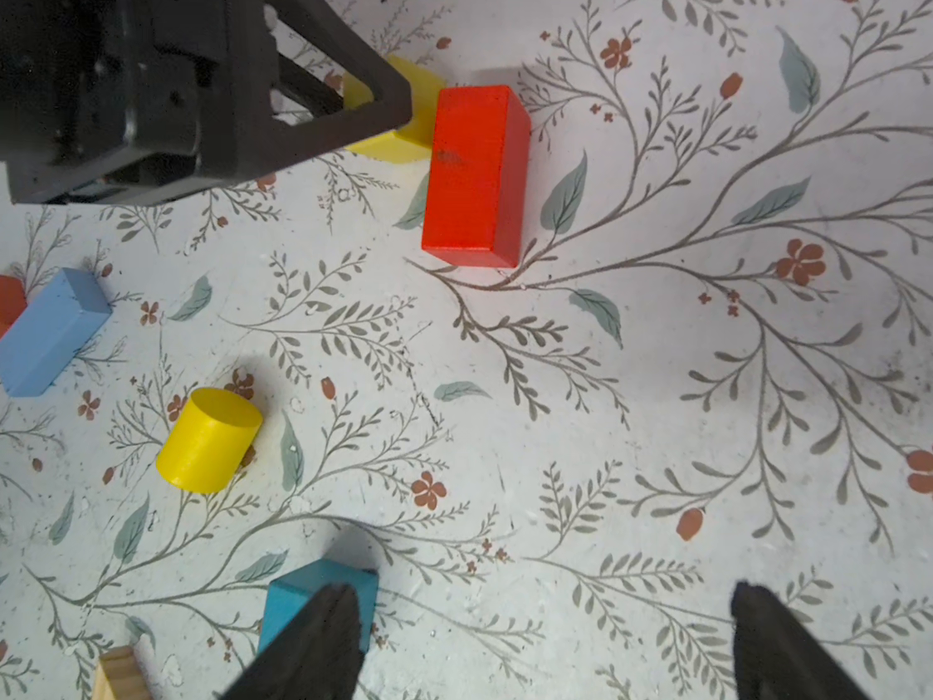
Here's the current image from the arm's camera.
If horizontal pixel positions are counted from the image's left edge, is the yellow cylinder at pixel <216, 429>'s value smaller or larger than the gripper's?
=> smaller
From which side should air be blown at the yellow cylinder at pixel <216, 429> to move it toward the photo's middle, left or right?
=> left
